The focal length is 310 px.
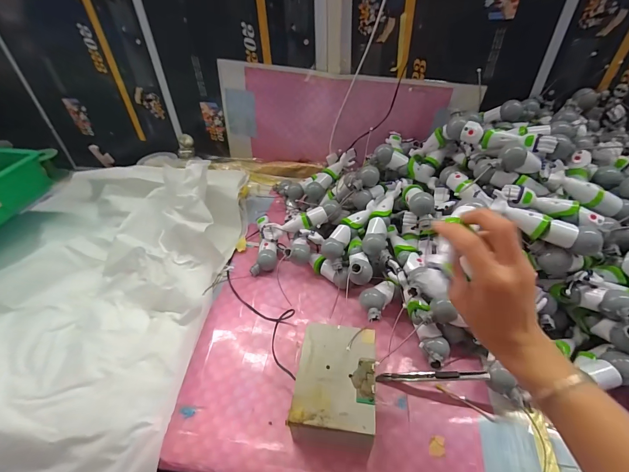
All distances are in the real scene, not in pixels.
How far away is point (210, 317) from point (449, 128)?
490 mm

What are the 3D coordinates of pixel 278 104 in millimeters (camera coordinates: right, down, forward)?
(-79, -291, 693)

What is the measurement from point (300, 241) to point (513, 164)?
0.347 m

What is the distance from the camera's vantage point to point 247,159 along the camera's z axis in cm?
78.7

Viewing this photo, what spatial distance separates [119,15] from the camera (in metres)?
0.632

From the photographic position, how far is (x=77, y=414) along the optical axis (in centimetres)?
38.5

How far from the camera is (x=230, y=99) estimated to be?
0.703 meters

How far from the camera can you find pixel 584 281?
15.99 inches

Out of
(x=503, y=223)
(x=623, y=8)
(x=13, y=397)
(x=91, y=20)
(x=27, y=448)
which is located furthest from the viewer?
(x=91, y=20)

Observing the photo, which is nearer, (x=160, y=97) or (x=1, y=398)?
(x=1, y=398)

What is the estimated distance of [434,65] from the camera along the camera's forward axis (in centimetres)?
72.2

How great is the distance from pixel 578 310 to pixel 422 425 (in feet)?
0.913

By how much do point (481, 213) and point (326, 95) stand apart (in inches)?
18.61

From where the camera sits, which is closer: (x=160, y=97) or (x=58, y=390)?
(x=58, y=390)

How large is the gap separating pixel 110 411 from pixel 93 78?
0.755m

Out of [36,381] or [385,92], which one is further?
[385,92]

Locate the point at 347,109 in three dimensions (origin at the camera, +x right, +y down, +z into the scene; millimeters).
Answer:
(71, -267, 663)

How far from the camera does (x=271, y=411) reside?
391 millimetres

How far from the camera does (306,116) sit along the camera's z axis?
2.281ft

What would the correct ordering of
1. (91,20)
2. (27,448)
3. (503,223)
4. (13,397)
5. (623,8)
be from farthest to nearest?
1. (91,20)
2. (623,8)
3. (13,397)
4. (27,448)
5. (503,223)

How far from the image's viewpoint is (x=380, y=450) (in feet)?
1.177

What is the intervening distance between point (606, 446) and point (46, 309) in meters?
0.712

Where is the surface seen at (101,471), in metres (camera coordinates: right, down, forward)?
(-0.241, 0.266, 0.355)
